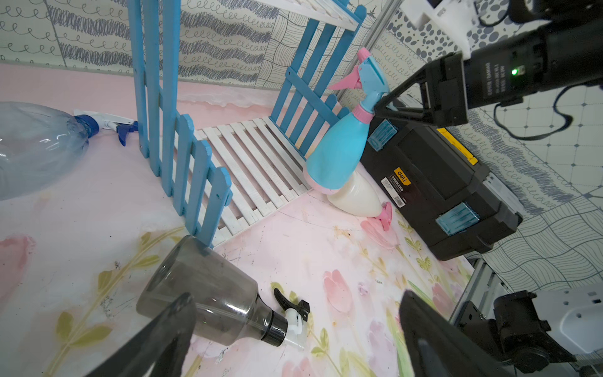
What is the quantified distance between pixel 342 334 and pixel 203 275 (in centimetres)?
23.7

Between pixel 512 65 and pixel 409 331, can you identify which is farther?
pixel 512 65

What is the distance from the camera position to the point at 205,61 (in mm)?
530

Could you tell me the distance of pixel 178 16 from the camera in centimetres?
17.3

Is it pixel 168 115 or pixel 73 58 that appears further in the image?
pixel 73 58

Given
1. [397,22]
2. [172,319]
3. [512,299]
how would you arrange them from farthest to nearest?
[397,22], [512,299], [172,319]

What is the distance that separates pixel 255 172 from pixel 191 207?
15.6cm

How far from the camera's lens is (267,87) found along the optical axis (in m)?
0.693

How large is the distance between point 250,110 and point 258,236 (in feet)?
1.086

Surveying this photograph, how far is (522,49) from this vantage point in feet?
0.632

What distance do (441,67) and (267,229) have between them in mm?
319

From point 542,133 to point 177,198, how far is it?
79.8 cm

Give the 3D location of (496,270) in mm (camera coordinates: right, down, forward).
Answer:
(585, 241, 619)

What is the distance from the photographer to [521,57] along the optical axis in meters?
0.194

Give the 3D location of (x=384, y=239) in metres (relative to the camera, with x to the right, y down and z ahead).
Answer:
(0.206, 0.124, 0.498)

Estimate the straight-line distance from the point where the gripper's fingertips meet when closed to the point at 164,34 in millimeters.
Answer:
232

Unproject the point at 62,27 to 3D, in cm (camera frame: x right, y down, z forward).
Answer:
(-40.7, -25.3, 36.5)

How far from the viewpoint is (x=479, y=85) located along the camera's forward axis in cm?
21.5

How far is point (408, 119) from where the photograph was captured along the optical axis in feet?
0.896

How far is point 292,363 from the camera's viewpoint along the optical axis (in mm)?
279

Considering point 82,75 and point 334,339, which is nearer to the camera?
point 334,339

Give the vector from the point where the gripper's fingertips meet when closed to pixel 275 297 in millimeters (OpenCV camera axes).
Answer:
(-33, 106, 216)

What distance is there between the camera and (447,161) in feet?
1.581

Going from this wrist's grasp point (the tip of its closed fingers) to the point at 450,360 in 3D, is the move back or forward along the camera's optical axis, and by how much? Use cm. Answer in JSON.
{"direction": "back", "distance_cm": 2.9}

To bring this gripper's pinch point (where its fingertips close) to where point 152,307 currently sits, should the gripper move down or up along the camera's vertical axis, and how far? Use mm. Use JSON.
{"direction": "down", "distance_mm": 61}

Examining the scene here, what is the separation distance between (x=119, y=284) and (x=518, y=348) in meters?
0.566

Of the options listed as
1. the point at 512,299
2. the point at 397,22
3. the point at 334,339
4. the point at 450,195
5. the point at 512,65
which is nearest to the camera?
the point at 512,65
